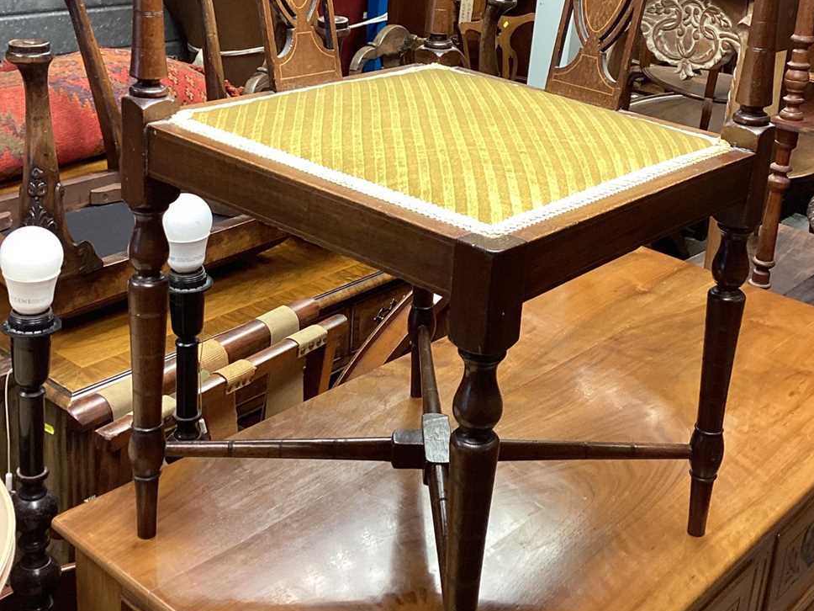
<question>How far away from the viewer does the turned chair leg at (473, 458) sit? Measure in m.</question>
<answer>1.34 m</answer>
<question>Say how far the lamp with bulb at (187, 306) is from the turned chair leg at (473, 458). Measure in m.</question>
<answer>0.50 m</answer>
<question>Range to the lamp with bulb at (187, 306)? Measure in m.</question>
<answer>1.72 m</answer>
<question>What's the distance from my viewpoint to the chair seat cushion at (454, 145)? Measure in m.</question>
<answer>1.55 m</answer>
<question>Along the viewing direction, how far away is the spot at pixel (636, 344)? Measure in m.</question>
<answer>2.07 m</answer>
